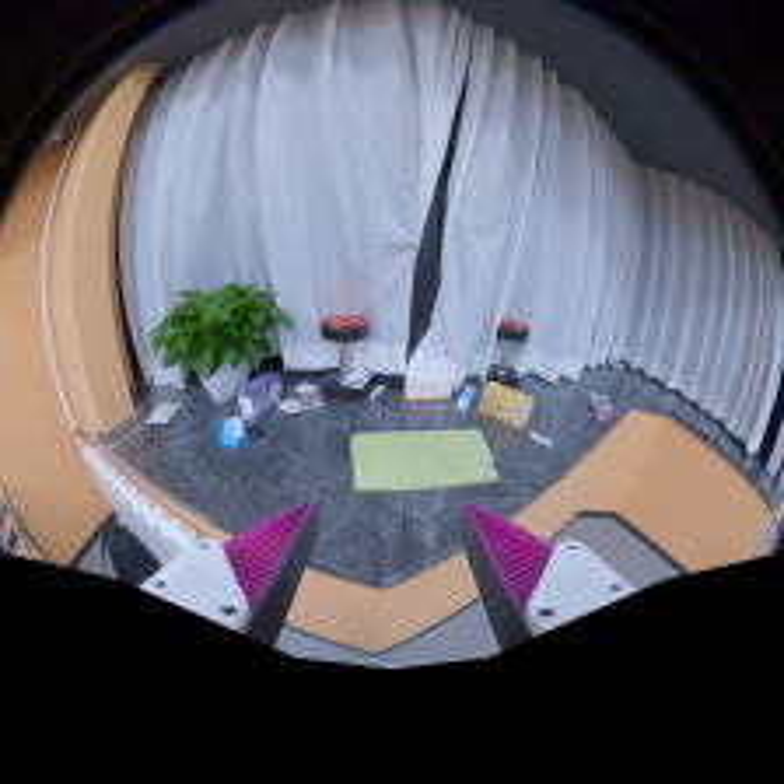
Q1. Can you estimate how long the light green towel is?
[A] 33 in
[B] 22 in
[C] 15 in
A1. [C] 15 in

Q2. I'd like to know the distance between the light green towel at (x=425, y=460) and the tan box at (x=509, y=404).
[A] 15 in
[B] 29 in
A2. [A] 15 in

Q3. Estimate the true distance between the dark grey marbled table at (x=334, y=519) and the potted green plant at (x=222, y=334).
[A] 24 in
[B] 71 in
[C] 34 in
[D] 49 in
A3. [A] 24 in

